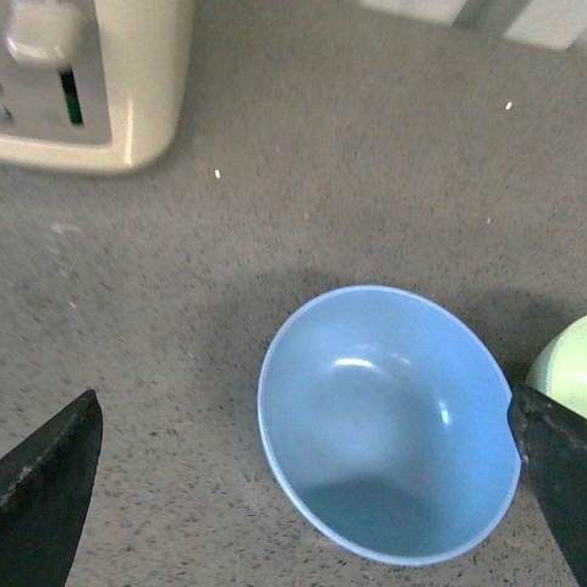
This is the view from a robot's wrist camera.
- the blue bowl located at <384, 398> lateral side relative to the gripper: right
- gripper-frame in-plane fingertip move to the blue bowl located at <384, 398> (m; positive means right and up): [0.073, -0.135]
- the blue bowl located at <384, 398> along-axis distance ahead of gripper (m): 0.155
